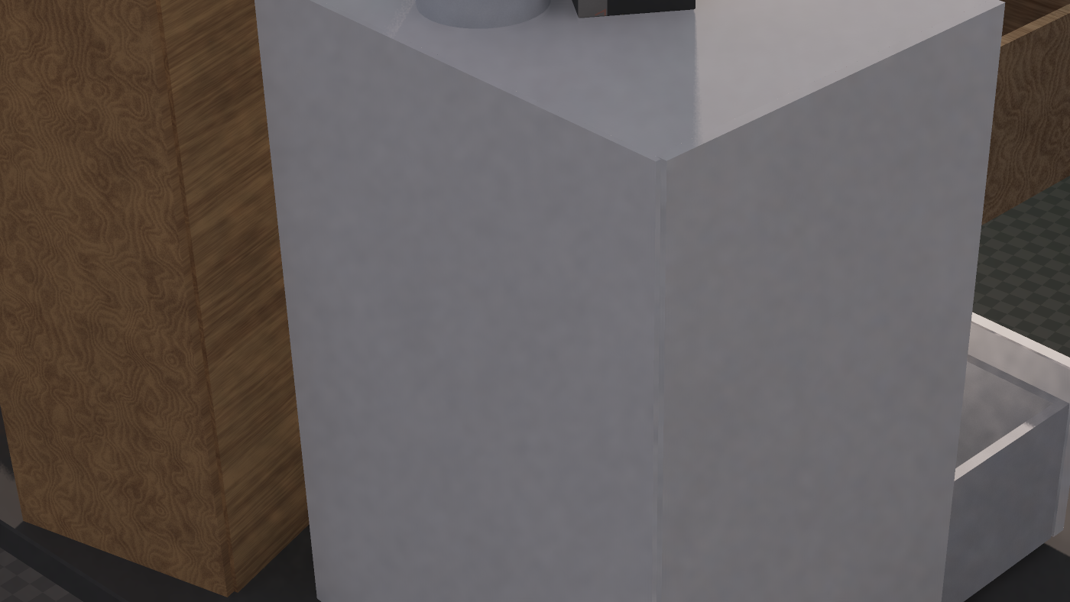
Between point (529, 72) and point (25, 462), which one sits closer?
point (529, 72)

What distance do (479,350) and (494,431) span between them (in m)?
0.052

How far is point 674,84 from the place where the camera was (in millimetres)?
1033

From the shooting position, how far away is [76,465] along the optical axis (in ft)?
4.719

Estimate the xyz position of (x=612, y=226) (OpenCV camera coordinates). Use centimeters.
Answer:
(3.9, -3.7, 100.5)

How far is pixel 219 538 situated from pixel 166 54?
1.197 ft

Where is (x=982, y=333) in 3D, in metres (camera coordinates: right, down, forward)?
(0.316, 0.023, 1.421)

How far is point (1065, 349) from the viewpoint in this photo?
281.7 cm

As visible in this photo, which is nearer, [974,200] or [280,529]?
[974,200]

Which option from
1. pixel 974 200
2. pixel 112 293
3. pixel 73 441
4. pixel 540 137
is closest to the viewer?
pixel 540 137

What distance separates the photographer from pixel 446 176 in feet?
3.608

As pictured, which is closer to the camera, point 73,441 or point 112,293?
point 112,293

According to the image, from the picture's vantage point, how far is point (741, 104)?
3.318 ft

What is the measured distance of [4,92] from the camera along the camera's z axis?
1.286 meters

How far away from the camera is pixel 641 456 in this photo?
41.75 inches

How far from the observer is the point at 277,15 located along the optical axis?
3.834ft

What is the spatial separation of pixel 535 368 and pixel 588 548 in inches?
4.33

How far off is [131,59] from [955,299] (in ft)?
1.690

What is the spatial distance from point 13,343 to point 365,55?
43.2 cm

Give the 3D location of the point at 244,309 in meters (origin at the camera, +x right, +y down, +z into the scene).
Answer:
(-0.195, 0.006, 1.348)

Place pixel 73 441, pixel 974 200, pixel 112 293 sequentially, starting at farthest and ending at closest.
1. pixel 73 441
2. pixel 112 293
3. pixel 974 200

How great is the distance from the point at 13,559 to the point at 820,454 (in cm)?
156.0

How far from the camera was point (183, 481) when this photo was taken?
4.548 feet
